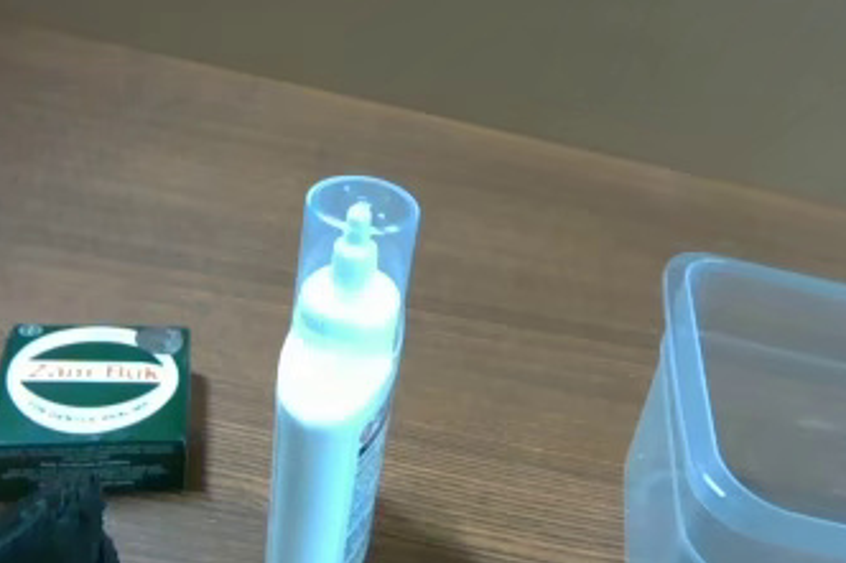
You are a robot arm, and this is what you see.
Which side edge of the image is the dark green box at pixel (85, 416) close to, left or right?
Left
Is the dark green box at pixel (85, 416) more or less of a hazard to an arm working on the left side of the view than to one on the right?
More
